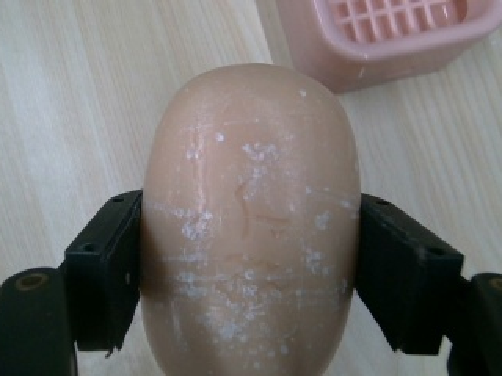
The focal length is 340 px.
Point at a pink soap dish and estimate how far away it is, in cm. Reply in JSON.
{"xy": [363, 43], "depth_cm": 14.0}
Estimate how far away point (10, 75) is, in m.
0.165
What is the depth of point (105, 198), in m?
0.162
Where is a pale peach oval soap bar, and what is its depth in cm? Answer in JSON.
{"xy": [250, 224], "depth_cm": 6.8}
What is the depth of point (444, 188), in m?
0.167
